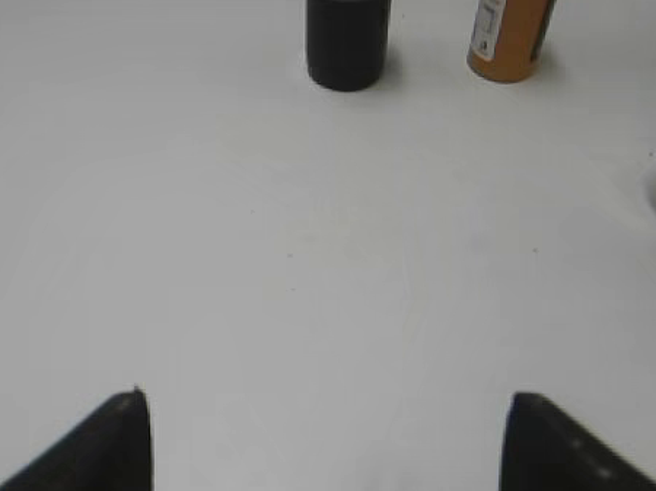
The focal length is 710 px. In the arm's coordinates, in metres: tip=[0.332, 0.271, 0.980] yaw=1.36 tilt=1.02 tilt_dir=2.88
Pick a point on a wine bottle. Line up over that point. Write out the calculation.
Wine bottle: pixel (350, 0)
Going straight down, the gripper lands: below the picture
Error right in the picture ≈ 0.032 m
Error up in the picture ≈ 0.370 m
Picture right, in the arm's axes = (cos(yaw), sin(yaw)) = (cos(1.36), sin(1.36)) = (0.209, 0.978)
Picture up, in the arm's axes = (-sin(yaw), cos(yaw)) = (-0.978, 0.209)
Move = error right × picture right + error up × picture up = 0.032 × (0.209, 0.978) + 0.370 × (-0.978, 0.209) = (-0.355, 0.109) m
Goal = tip + move = (0.332, 0.271) + (-0.355, 0.109) = (-0.023, 0.380) m
Distance to move = √((-0.355)² + 0.109²) = 0.371 m
Lined up before the move (within 0.02 m)? 0.371 ≥ 0.02, so no
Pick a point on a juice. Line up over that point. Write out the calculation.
Juice: pixel (521, 0)
Going straight down, the gripper lands: below the picture
Error right in the picture ≈ 0.146 m
Error up in the picture ≈ 0.381 m
Picture right, in the arm's axes = (cos(yaw), sin(yaw)) = (cos(1.36), sin(1.36)) = (0.209, 0.978)
Picture up, in the arm's axes = (-sin(yaw), cos(yaw)) = (-0.978, 0.209)
Move = error right × picture right + error up × picture up = 0.146 × (0.209, 0.978) + 0.381 × (-0.978, 0.209) = (-0.342, 0.222) m
Goal = tip + move = (0.332, 0.271) + (-0.342, 0.222) = (-0.010, 0.493) m
Distance to move = √((-0.342)² + 0.222²) = 0.408 m
Lined up before the move (within 0.02 m)? 0.408 ≥ 0.02, so no
